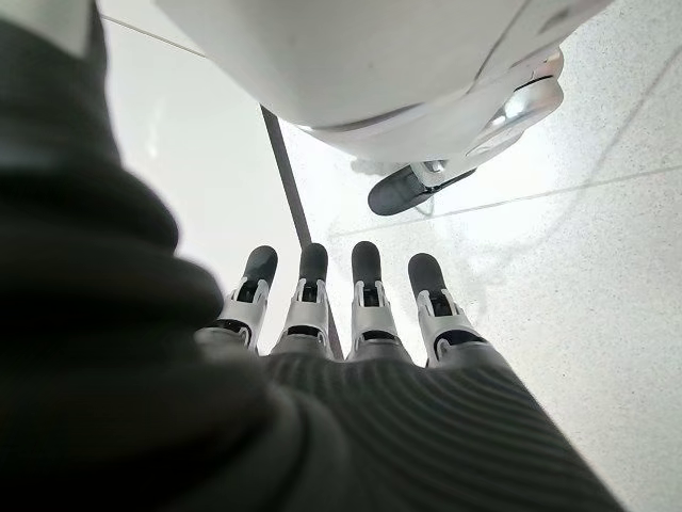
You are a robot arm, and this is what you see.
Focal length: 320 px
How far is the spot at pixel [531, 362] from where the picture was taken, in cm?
~59.1 centimeters
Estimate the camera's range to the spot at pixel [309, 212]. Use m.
~0.626 meters
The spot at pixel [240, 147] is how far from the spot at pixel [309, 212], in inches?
~8.0 inches
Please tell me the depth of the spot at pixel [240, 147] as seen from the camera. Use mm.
~463 millimeters
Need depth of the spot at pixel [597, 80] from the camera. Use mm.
~463 millimeters
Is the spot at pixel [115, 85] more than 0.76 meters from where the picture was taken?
no
